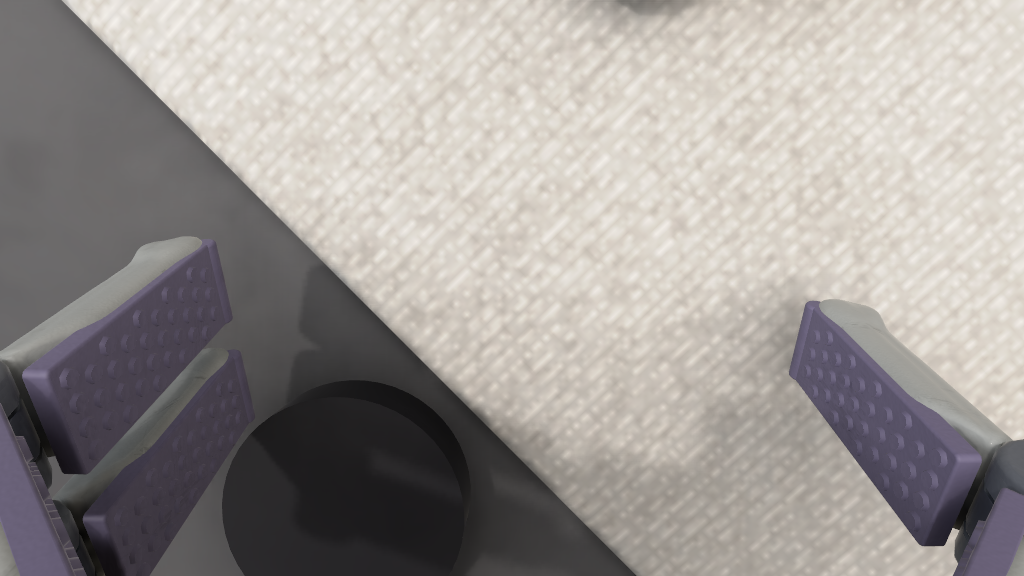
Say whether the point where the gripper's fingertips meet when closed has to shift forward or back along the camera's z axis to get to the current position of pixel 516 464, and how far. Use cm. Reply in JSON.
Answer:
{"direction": "forward", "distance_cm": 3.0}

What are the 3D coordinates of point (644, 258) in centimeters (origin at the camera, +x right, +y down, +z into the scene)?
(3.1, -0.7, 14.5)

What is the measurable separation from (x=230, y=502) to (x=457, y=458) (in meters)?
0.056

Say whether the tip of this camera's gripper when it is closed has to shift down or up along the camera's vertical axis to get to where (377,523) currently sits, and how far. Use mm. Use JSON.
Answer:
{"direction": "down", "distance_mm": 48}

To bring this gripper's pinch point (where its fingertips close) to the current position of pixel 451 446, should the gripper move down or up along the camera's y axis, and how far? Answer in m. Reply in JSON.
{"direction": "down", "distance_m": 0.030}

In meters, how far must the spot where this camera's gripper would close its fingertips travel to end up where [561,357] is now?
0.021

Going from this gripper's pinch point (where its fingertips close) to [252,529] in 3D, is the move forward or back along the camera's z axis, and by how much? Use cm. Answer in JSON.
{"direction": "forward", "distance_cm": 1.9}

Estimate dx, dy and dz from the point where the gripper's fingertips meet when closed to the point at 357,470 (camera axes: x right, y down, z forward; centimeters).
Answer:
(-3.8, 3.4, 1.6)

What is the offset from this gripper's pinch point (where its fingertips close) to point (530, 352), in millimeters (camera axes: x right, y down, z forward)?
(4, 6, 16)

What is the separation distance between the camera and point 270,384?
16.2 cm

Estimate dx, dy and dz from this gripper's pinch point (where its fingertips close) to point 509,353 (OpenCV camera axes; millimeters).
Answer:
(-2, 6, 16)

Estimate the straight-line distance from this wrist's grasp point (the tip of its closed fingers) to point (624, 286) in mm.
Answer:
31

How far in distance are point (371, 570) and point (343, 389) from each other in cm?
4.5

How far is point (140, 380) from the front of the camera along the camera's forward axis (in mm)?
99

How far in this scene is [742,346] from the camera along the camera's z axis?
14.6 cm

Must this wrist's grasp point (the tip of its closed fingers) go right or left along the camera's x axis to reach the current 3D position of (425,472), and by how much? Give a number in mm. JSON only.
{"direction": "left", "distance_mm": 22}

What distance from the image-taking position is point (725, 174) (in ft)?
0.465

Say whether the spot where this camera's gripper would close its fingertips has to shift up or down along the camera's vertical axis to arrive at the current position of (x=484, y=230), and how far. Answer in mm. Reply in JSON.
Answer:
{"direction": "up", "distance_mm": 24}

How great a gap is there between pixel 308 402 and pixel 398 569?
47 mm

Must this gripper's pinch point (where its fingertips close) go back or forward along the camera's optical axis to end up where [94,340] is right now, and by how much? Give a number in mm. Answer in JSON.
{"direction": "back", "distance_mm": 43}
